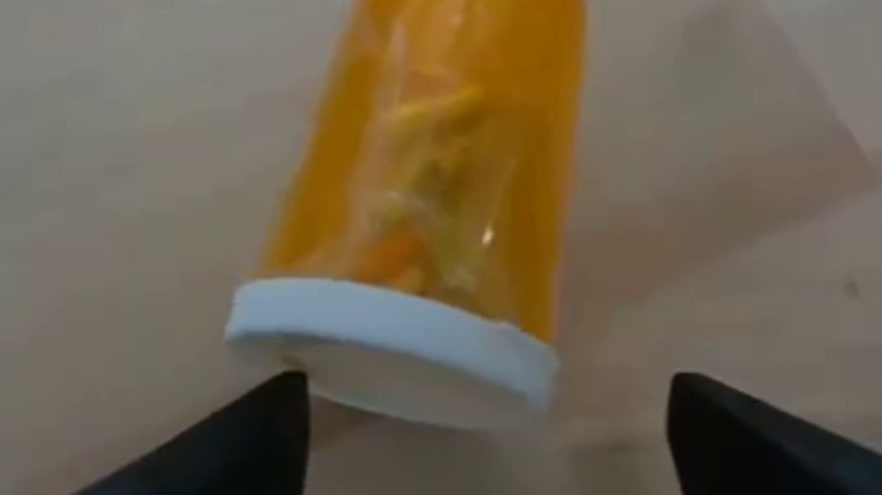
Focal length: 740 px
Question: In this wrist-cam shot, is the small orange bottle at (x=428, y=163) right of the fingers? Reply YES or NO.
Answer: NO.

